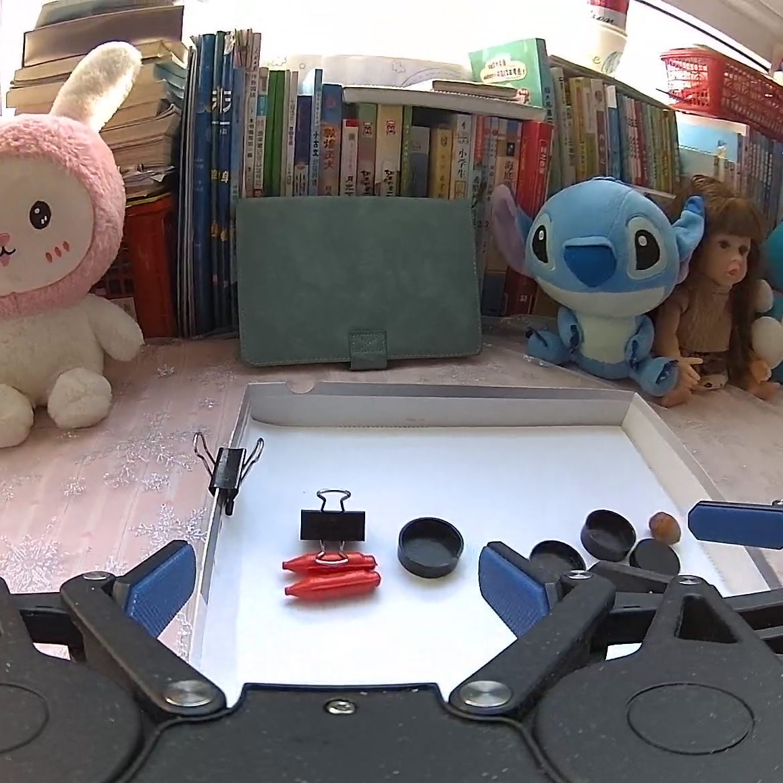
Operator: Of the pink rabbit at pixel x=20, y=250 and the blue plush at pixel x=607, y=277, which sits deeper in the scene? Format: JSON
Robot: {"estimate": "blue plush"}
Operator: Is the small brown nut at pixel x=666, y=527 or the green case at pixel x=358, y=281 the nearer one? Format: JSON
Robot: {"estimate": "small brown nut"}
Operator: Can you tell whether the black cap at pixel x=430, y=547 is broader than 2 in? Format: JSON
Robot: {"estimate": false}
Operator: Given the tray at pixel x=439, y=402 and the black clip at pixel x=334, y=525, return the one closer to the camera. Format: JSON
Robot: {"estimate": "black clip"}
